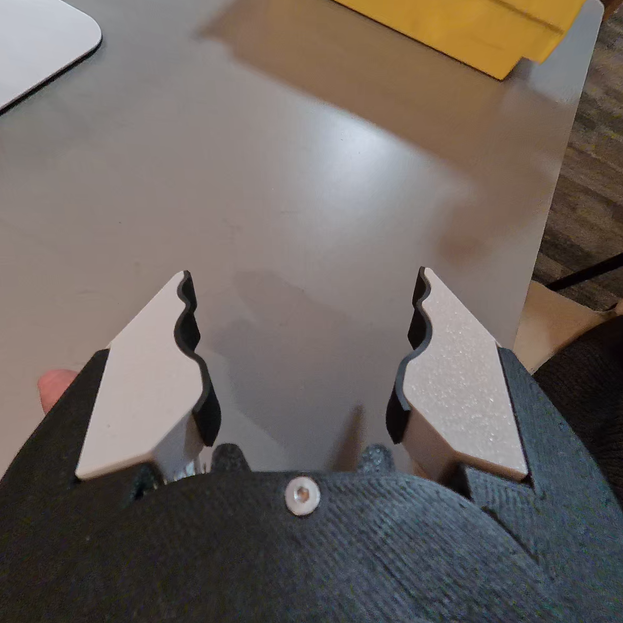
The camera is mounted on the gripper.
How far into the scene is the bare grey table at (x=260, y=176), counting from the camera? Give it in centimetres.
Answer:
21
Which is the more distant of the black chair leg at (x=611, y=263) and point (x=103, y=438)?
Answer:
black chair leg at (x=611, y=263)
How far from the camera would you say point (x=48, y=94) is? Give it in centimetres.
Answer:
20
Quick check: how far is the bare grey table at (x=260, y=176) from the black chair leg at (x=611, y=263)? Give it in centimetres.
Answer:
88
Pick the nearer of point (x=559, y=161) and point (x=13, y=153).
Answer:
point (x=13, y=153)
Please determine how far apart point (x=298, y=209) and point (x=322, y=139) are. Give it in centimetres.
Answer:
7
Give me the depth of point (x=145, y=15). Give it in centimetres.
Answer:
24
What's the distance from my viewpoint to point (x=322, y=139)? Give it in centimetres.
Answer:
23
